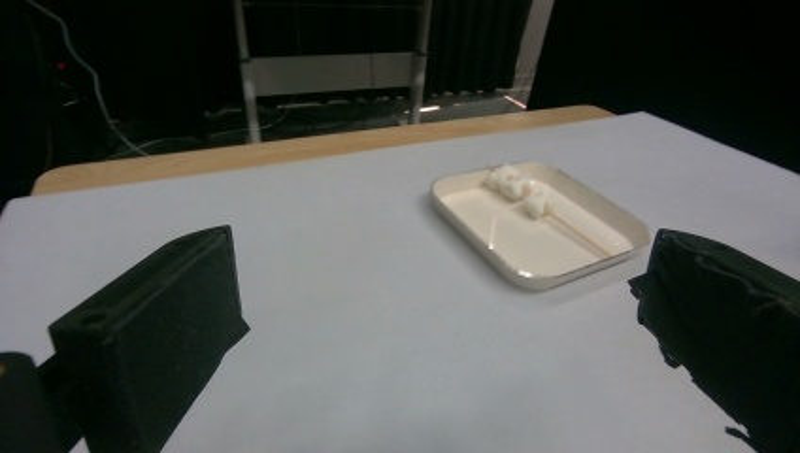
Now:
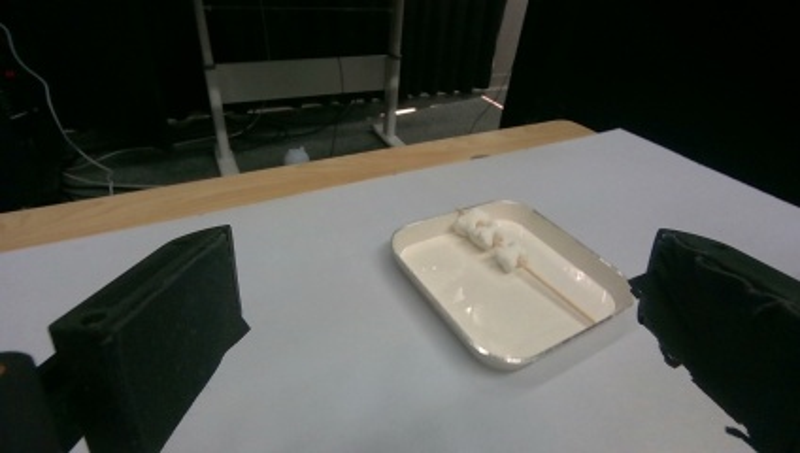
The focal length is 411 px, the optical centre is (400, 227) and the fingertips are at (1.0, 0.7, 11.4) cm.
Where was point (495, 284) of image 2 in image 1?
[524, 227]
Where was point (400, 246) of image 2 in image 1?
[440, 194]
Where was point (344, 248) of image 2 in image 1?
[386, 196]
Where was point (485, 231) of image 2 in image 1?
[515, 183]
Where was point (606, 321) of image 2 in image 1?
[624, 255]
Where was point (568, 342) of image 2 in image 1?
[589, 268]
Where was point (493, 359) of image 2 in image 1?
[524, 277]
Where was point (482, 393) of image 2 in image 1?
[511, 310]
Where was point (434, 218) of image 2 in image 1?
[469, 173]
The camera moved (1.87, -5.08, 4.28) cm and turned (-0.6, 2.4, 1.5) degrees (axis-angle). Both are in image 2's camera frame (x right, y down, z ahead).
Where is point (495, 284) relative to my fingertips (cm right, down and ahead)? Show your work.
In image 1: (524, 227)
Lens distortion: small
Without the rotation = (524, 227) rotated by (0.6, -2.4, -1.5) degrees = (505, 220)
Disparity in y = 220 − 284 = -64 px
Pixels from centre = 220 − 227 = -7 px
Depth = (focal length × move down − pixels from centre × move ahead) ÷ disparity = (411 × (-5.08) − (-7) × 4.28) ÷ (-64) = (-2087.88 − (-29.96)) ÷ (-64) = -2057.92 ÷ (-64) = 32.2 cm
Right of the camera = (x − centre x) × depth ÷ focal length = (495 − 400) × 32.2 ÷ 411 = 7.4 cm
Down from the camera = (y − centre y) × depth ÷ focal length = (284 − 227) × 32.2 ÷ 411 = 4.5 cm
From the fingertips = (right, down, depth) − fingertips = (7.4, 4.5, 32.2) − (1.0, 0.7, 11.4) = (6.4, 3.8, 20.8) cm
Between the fingers? no
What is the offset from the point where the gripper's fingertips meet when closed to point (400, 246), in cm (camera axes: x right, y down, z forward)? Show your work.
In image 1: (440, 194)
Lens distortion: small
Without the rotation = (440, 194) rotated by (0.6, -2.4, -1.5) degrees = (422, 189)
Disparity in y = 189 − 246 = -57 px
Pixels from centre = 189 − 227 = -38 px
Depth = (focal length × move down − pixels from centre × move ahead) ÷ disparity = (411 × (-5.08) − (-38) × 4.28) ÷ (-57) = (-2087.88 − (-162.64)) ÷ (-57) = -1925.24 ÷ (-57) = 33.8 cm
Right of the camera = (x − centre x) × depth ÷ focal length = (400 − 400) × 33.8 ÷ 411 = 0.0 cm
Down from the camera = (y − centre y) × depth ÷ focal length = (246 − 227) × 33.8 ÷ 411 = 1.6 cm
From the fingertips = (right, down, depth) − fingertips = (0.0, 1.6, 33.8) − (1.0, 0.7, 11.4) = (-1.0, 0.9, 22.4) cm
Between the fingers? no
